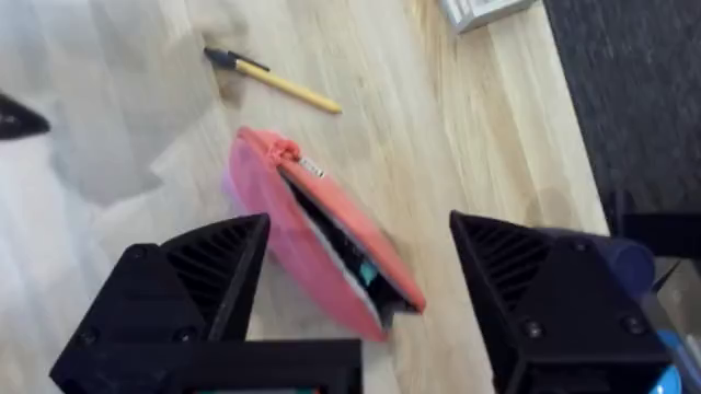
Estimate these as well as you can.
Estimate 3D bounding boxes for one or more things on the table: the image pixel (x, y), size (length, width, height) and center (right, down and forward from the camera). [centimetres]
pink pencil case: [328, 244]; [22.0, 7.9, 9.4]; [-3.1, 3.5, 36.8] cm

